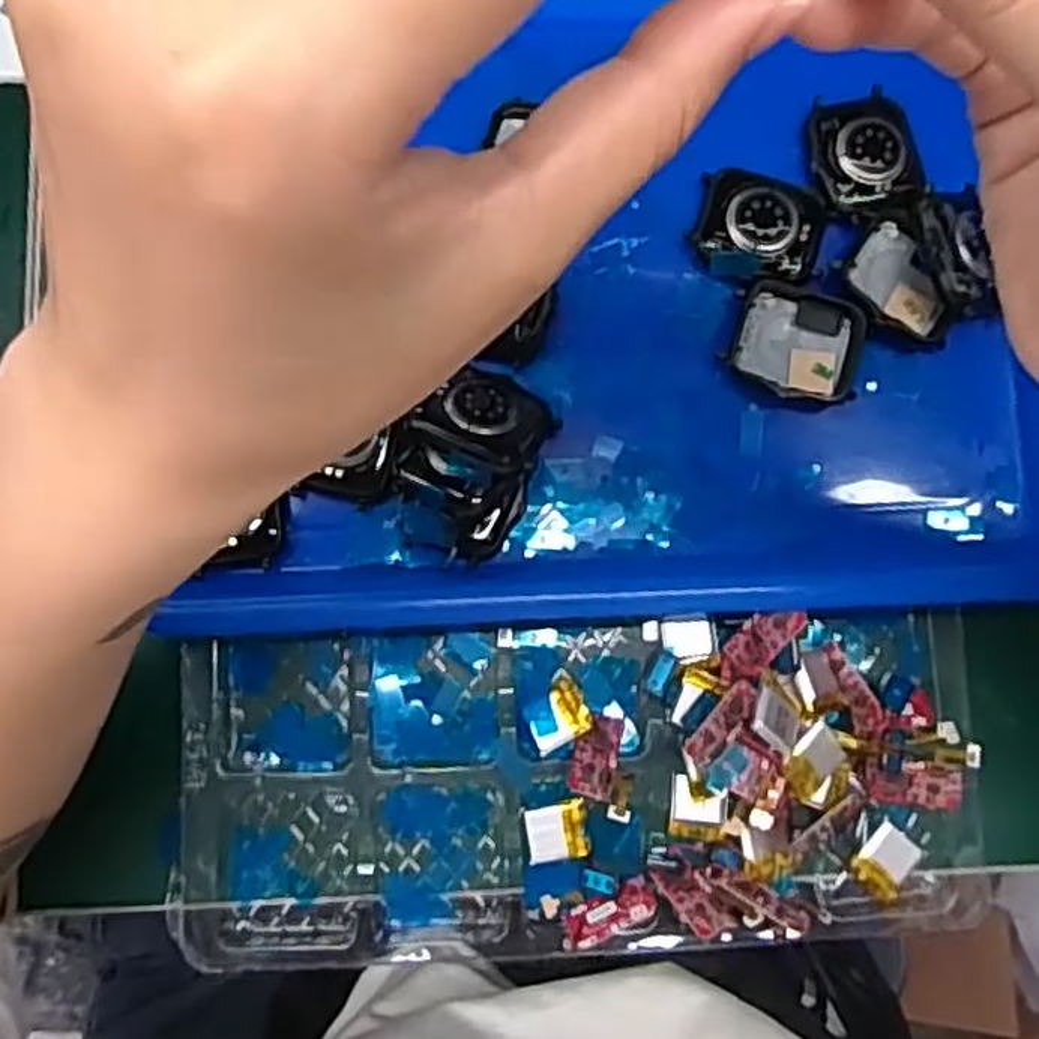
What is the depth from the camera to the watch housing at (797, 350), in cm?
33.3
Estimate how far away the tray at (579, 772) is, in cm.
32.1
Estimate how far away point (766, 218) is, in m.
0.331
